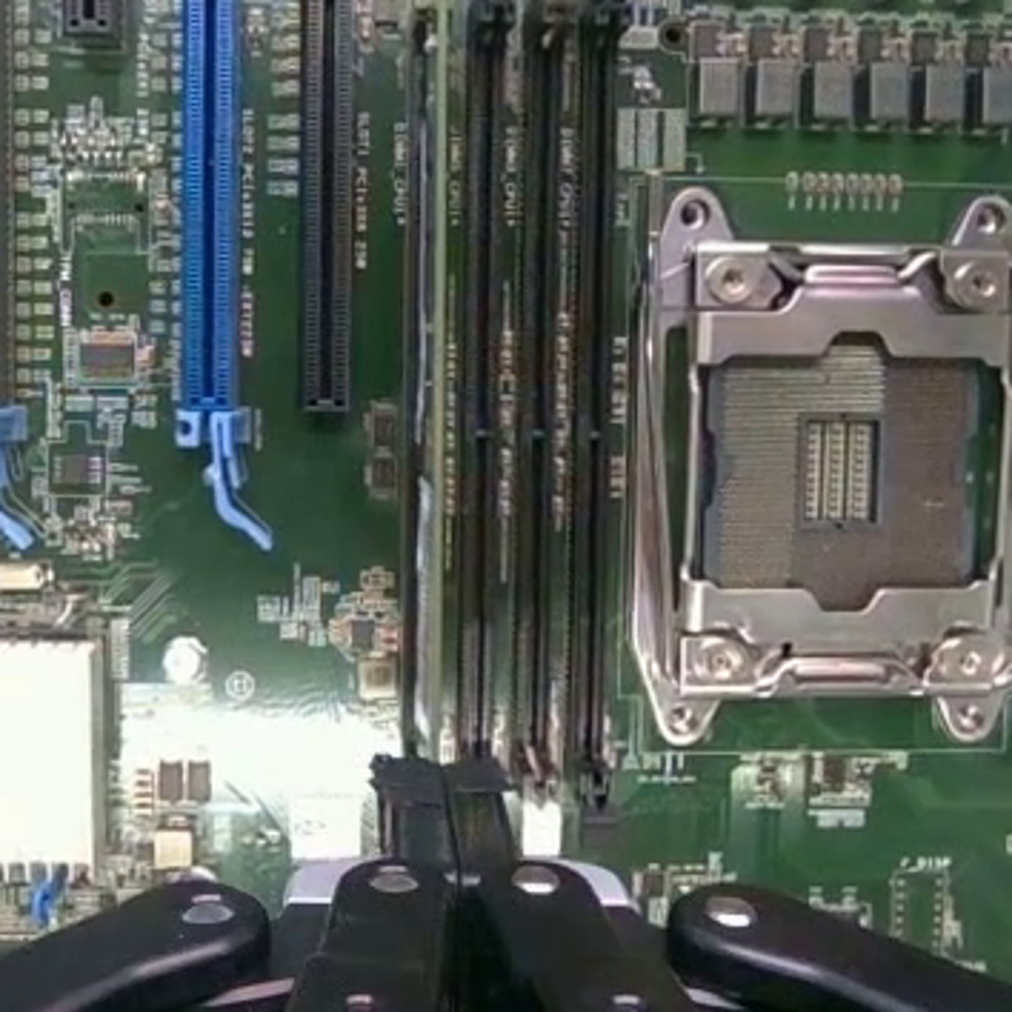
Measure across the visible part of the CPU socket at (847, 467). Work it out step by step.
True size ≈ 8.4 cm
Edge pixels: (847, 247), (847, 696)
Apparent size = 696 - 247 = 449 px
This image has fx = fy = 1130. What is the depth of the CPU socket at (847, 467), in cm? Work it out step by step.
Depth = focal length · true size / apparent size = 1130 · 8.4 / 449 = 21.1 cm
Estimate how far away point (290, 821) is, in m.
0.21
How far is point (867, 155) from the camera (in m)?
0.21
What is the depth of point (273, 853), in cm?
21.4
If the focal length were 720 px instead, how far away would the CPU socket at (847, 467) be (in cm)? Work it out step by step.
Depth = focal length · true size / apparent size = 720 · 8.4 / 449 = 13.5 cm
